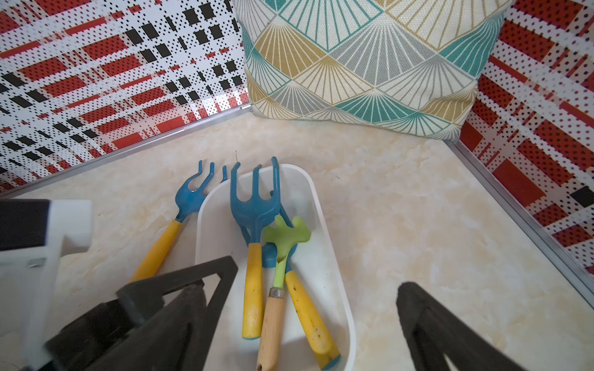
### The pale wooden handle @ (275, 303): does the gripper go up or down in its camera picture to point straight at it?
down

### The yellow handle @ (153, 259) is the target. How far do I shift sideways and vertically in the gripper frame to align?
left by 0.223m, then down by 0.152m

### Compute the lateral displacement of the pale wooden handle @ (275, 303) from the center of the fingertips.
left by 0.029m

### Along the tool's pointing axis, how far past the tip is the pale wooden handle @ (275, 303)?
0.100m

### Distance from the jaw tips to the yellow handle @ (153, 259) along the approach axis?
0.171m

